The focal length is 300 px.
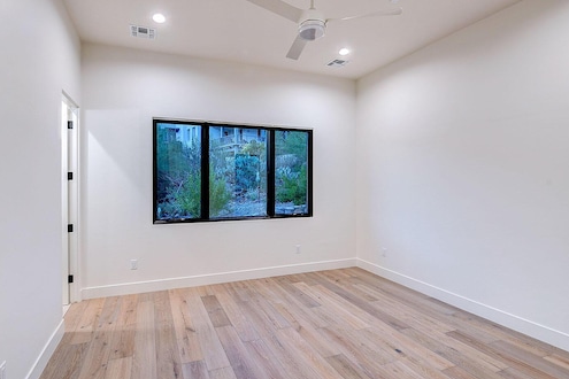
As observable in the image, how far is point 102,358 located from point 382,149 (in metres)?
4.15

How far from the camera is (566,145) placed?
2.71m

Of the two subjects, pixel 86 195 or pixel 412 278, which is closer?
pixel 86 195

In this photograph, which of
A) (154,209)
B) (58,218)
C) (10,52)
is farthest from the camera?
(154,209)

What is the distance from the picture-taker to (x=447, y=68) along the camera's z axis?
11.9ft

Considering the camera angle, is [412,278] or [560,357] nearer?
[560,357]

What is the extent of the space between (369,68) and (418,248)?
2650 millimetres

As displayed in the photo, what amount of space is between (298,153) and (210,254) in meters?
1.99

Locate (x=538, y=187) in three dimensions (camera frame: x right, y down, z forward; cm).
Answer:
(225, -1, 287)

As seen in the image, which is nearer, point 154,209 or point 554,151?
point 554,151

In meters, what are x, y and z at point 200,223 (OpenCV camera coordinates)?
(-1.14, 0.46, 4.02)

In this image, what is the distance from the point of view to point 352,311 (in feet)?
10.9

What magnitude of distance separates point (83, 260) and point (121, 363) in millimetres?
1696

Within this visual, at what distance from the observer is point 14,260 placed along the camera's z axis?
170 cm

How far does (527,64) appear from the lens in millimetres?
2938

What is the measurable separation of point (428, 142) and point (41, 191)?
402cm

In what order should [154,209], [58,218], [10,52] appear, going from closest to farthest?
[10,52] < [58,218] < [154,209]

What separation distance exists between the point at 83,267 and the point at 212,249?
1.53 m

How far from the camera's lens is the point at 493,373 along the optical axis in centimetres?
234

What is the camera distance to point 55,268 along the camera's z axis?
2390 mm

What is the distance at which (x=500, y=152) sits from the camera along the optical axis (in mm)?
3141

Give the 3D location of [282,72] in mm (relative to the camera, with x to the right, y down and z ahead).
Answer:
(-50, -1730, 4523)

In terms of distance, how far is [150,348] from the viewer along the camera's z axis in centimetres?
249
